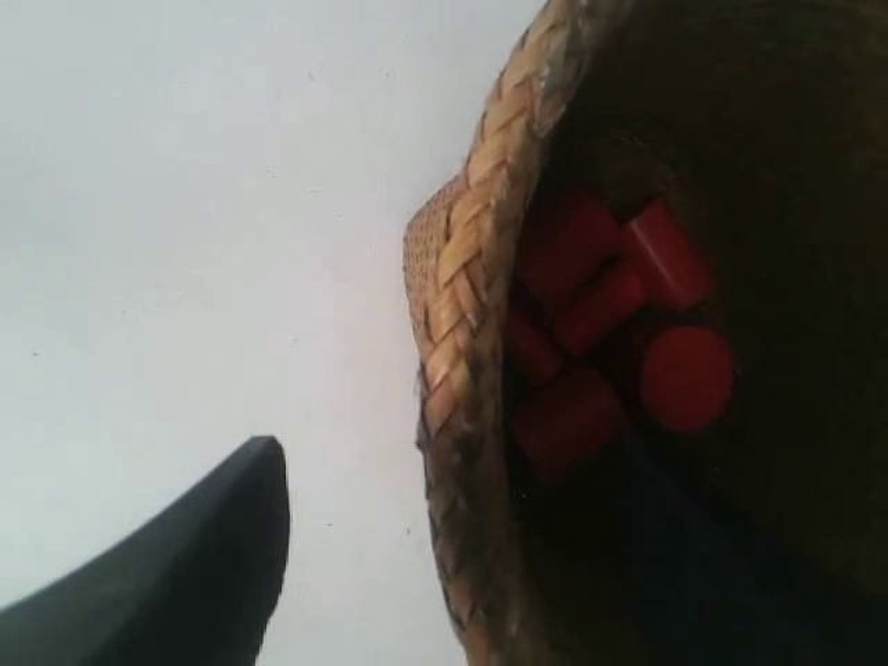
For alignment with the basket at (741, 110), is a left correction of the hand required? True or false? false
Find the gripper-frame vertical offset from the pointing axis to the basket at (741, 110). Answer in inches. The gripper should go 1.8 in up.
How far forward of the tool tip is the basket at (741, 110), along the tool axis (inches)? 8.2 in more.
